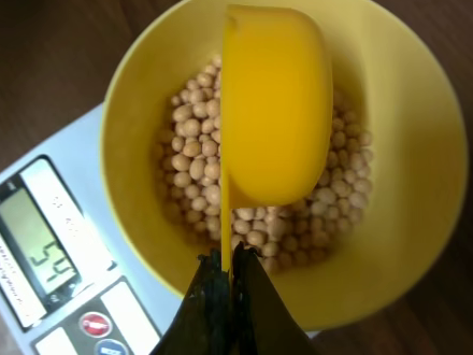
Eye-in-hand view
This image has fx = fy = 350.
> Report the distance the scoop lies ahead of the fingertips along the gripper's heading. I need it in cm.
Approx. 1.9 cm.
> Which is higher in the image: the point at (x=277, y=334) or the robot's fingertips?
In the image, the robot's fingertips appear higher than the point at (x=277, y=334).
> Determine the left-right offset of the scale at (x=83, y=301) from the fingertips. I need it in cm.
Looks like 6.5 cm to the left.
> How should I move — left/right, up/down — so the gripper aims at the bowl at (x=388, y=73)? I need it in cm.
About 6.1 cm to the right and 4.7 cm up.
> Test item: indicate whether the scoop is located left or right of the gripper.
The scoop? right.
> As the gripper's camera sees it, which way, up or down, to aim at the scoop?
Up, as the camera sees it.
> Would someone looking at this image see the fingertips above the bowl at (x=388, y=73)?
No.
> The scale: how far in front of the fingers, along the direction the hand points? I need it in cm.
Approximately 4.9 cm.
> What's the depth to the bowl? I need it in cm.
Maybe 12.6 cm.
